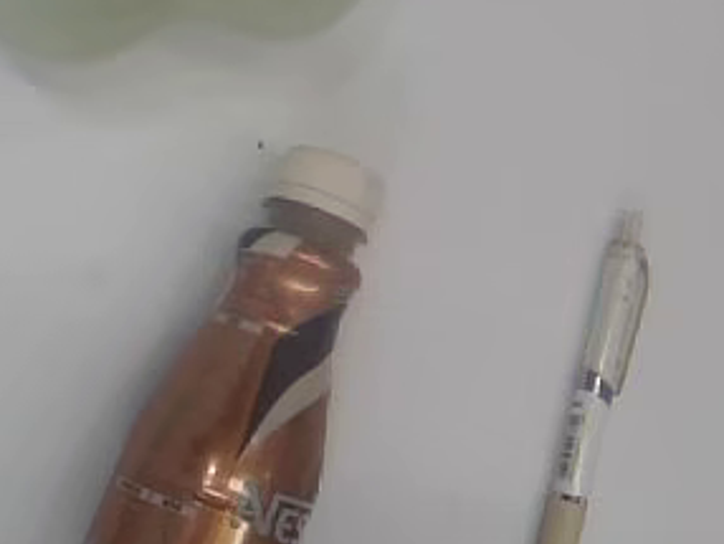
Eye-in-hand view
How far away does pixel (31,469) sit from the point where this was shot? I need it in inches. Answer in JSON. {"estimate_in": 14.6}
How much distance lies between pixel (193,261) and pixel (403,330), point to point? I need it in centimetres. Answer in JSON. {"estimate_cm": 7.0}
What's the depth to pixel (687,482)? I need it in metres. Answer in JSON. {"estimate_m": 0.416}
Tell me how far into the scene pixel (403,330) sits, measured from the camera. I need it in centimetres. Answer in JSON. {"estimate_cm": 39.8}
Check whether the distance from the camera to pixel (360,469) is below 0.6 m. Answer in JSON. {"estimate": true}
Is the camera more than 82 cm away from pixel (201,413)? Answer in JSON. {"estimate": false}
